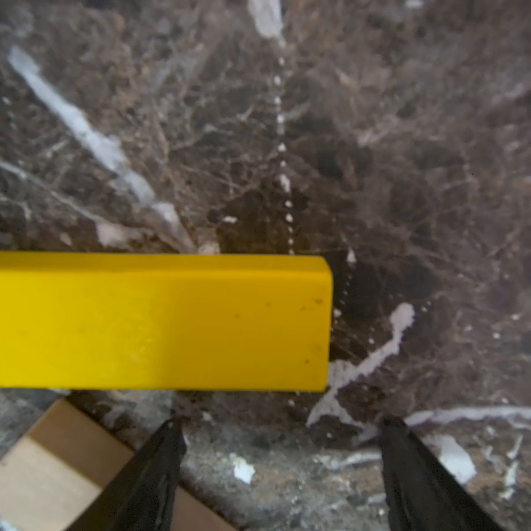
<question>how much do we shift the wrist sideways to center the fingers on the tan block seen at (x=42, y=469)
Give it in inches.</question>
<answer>Close to 2.6 in to the left.</answer>
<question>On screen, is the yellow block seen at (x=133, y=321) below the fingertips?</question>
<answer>No.</answer>
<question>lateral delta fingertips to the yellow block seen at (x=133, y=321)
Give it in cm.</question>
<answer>My estimate is 3.4 cm to the left.</answer>
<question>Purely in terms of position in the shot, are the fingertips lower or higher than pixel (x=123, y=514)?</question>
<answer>In the shot, the fingertips appear higher than pixel (x=123, y=514).</answer>
